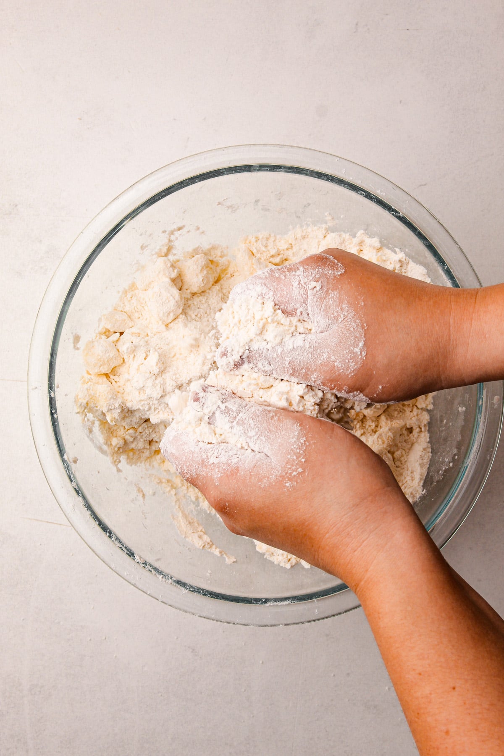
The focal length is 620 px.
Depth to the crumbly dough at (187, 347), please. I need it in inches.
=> The crumbly dough at (187, 347) sits about 13.4 inches away.
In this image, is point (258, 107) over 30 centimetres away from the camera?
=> yes
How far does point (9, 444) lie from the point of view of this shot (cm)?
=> Maybe 43.1 centimetres.
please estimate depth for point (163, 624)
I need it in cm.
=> Depth: 43.0 centimetres.
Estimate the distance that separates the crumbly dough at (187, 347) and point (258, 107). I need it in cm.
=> My estimate is 19.1 centimetres.
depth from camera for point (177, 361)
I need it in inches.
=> Its depth is about 13.4 inches.
